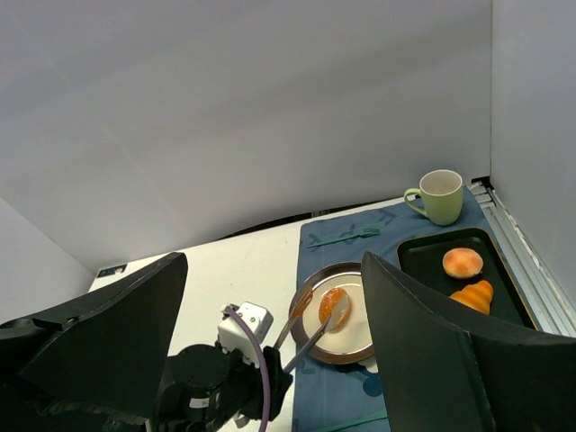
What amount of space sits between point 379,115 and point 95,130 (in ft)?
2.07

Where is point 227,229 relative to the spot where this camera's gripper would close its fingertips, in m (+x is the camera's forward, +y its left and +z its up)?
(0.877, 0.171, -0.008)

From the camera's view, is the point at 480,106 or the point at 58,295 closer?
the point at 480,106

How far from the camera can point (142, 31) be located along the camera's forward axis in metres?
0.65

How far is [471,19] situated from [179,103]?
571mm

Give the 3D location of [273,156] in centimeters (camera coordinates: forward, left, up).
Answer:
(83.5, 3.6, 15.4)

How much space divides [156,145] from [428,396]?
84.5 cm

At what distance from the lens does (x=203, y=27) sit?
0.64m

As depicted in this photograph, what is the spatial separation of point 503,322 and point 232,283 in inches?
32.62

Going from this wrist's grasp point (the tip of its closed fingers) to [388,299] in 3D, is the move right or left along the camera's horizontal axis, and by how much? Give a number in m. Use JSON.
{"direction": "right", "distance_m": 0.039}

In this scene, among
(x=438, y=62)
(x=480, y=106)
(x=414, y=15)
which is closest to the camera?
(x=414, y=15)

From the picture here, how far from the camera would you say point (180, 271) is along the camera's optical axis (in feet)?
0.46

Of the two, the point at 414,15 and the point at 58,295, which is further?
the point at 58,295

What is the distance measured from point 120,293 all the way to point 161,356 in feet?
0.12

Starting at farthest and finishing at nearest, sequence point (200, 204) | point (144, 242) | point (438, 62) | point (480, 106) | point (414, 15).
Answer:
point (144, 242)
point (200, 204)
point (480, 106)
point (438, 62)
point (414, 15)

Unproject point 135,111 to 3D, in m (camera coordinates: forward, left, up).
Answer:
(0.762, 0.333, 0.240)

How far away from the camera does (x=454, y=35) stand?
0.61 m

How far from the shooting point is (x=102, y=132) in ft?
2.62

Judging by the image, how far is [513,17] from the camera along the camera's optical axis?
0.53 metres

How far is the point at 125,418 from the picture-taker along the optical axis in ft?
0.30

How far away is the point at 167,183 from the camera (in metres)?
0.90

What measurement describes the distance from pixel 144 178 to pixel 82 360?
2.927ft

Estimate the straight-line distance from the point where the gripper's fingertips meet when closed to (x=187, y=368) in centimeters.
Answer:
25.9

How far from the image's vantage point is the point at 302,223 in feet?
3.07

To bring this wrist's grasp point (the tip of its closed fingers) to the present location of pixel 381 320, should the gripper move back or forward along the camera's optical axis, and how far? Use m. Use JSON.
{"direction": "back", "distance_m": 0.028}

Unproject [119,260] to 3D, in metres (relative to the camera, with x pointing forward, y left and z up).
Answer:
(1.102, 0.531, -0.123)

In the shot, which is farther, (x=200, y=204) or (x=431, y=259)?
(x=200, y=204)
